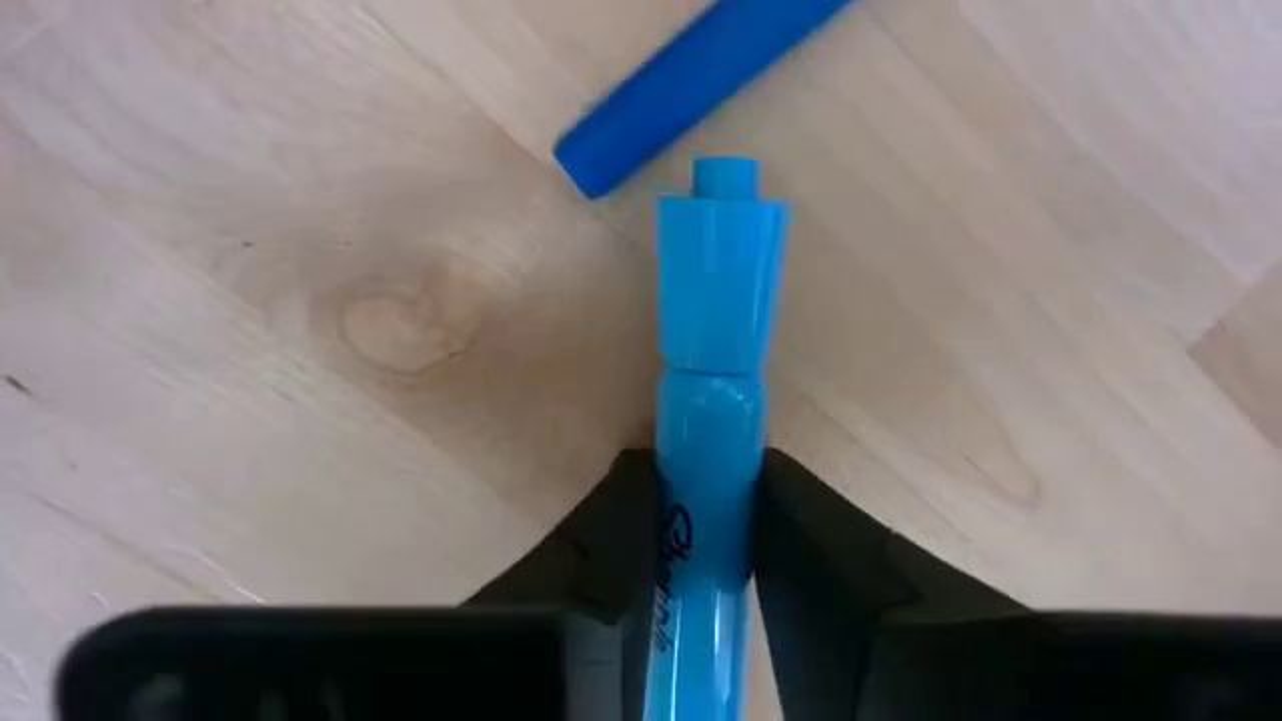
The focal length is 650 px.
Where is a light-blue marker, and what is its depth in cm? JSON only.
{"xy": [714, 343], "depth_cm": 9.2}
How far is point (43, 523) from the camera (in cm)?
10.5
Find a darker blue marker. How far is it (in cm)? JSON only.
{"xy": [700, 81], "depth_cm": 8.8}
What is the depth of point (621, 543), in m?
0.07
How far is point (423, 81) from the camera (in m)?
0.09
